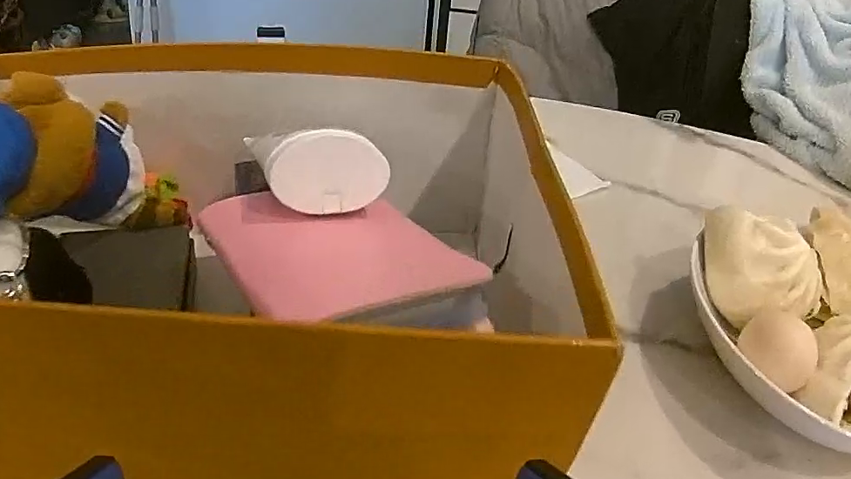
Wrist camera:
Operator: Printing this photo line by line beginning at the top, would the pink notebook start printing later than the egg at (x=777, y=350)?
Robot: no
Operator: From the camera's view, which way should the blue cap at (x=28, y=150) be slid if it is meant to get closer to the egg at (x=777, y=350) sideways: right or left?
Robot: right
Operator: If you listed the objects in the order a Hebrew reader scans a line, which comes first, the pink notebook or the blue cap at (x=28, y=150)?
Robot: the pink notebook
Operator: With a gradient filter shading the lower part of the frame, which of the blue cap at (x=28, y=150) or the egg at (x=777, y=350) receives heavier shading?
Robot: the egg
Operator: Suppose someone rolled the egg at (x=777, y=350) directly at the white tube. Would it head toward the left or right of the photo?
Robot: left
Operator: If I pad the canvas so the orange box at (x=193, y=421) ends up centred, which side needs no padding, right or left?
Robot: right
